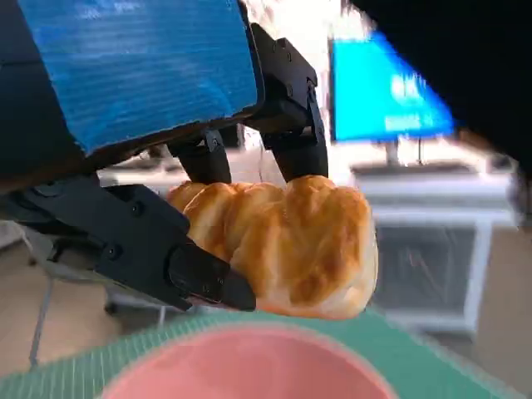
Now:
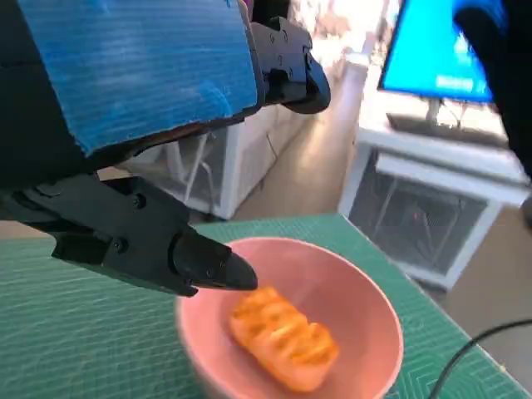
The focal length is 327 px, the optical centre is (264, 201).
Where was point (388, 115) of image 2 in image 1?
[352, 166]
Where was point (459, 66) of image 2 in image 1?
[401, 105]
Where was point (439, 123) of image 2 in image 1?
[401, 163]
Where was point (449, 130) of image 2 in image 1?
[412, 167]
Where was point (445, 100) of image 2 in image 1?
[401, 140]
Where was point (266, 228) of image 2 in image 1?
[235, 316]
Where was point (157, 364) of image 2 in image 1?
out of view
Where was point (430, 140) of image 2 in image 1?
[397, 179]
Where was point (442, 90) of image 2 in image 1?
[393, 130]
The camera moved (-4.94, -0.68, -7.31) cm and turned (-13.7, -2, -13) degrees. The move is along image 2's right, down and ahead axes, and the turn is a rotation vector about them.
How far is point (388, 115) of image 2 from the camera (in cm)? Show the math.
Same point in image 1: (352, 166)
Lens distortion: small
With the camera's turn undone = (352, 166) rotated by (13.7, 2, 13) degrees = (384, 107)
Shift in y = 107 − 115 = -8 px, too small to triangulate
Estimated depth ≈ 112.2 cm
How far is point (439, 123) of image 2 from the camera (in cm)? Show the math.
Same point in image 1: (401, 163)
Lens distortion: small
With the camera's turn undone = (401, 163) rotated by (13.7, 2, 13) degrees = (436, 116)
Shift in y = 116 − 123 = -7 px, too small to triangulate
Estimated depth ≈ 111.8 cm
